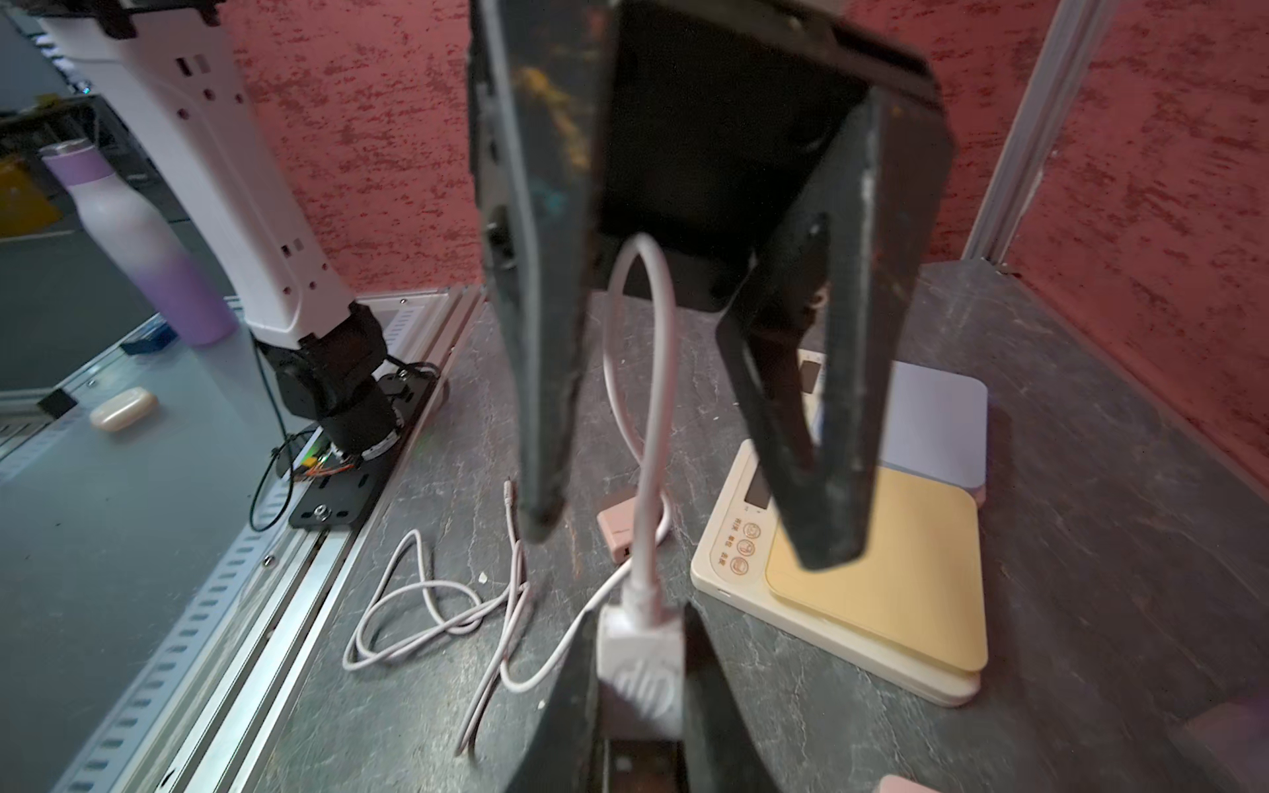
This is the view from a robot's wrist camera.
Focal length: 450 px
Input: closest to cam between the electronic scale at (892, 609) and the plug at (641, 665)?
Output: Closer: the plug
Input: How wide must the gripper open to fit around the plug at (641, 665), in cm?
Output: Just about 1.4 centimeters.
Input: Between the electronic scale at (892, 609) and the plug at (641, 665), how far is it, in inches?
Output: roughly 10.7 inches
